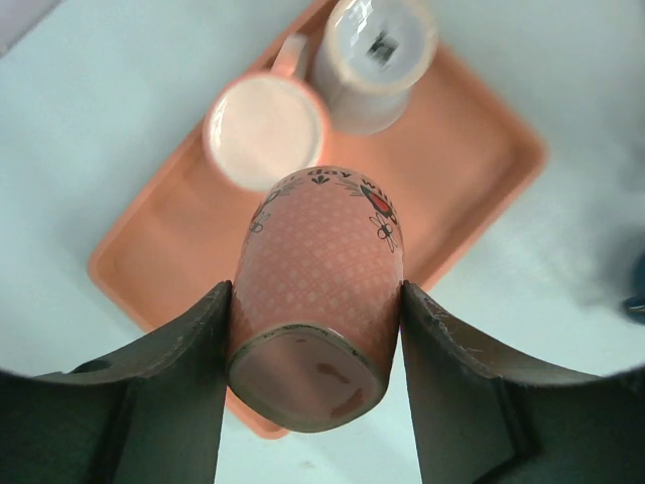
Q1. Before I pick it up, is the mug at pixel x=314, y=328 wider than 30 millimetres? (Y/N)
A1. Y

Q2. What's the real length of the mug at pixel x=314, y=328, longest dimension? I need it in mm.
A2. Approx. 89 millimetres

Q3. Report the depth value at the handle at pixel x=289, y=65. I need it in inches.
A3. Approx. 10.1 inches

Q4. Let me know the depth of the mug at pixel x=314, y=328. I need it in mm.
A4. Approx. 103 millimetres

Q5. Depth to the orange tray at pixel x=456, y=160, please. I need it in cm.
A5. Approx. 33.6 centimetres

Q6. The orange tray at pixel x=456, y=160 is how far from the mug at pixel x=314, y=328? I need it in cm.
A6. Approx. 27.7 centimetres

